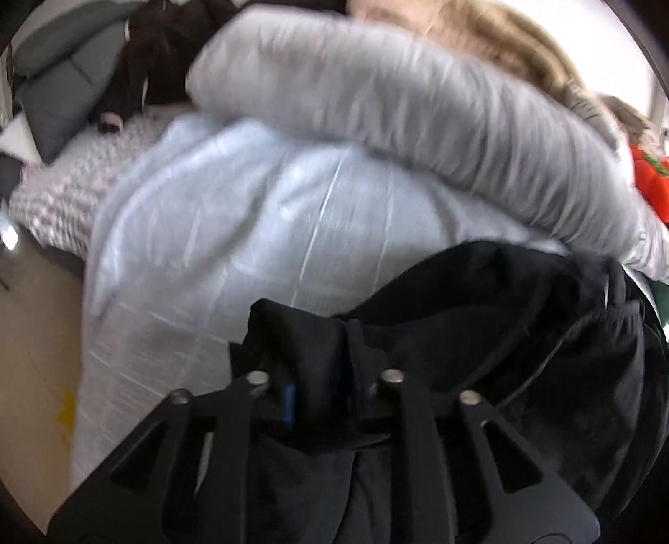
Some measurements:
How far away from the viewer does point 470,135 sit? Approximately 221 millimetres
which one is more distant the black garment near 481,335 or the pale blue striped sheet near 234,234 The pale blue striped sheet
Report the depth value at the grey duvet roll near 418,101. Approximately 219 millimetres
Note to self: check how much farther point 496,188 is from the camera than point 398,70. Approximately 48 millimetres
